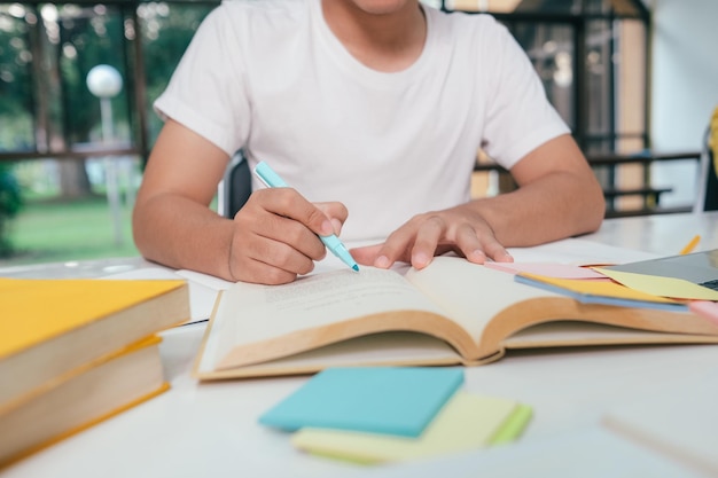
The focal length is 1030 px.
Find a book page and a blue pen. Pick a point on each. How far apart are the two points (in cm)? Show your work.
Book page: at (306, 306), depth ≈ 76.0 cm
Blue pen: at (326, 240), depth ≈ 88.4 cm
Gap across the image ≈ 5.0 cm
Depth gap = 88.4 - 76.0 = 12.4 cm
Distance = sqrt(gap across the image^2 + depth gap^2) = sqrt(5.0^2 + 12.4^2) = 13.4 cm
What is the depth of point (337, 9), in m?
1.298
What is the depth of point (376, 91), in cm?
129.7
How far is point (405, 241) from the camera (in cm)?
94.5
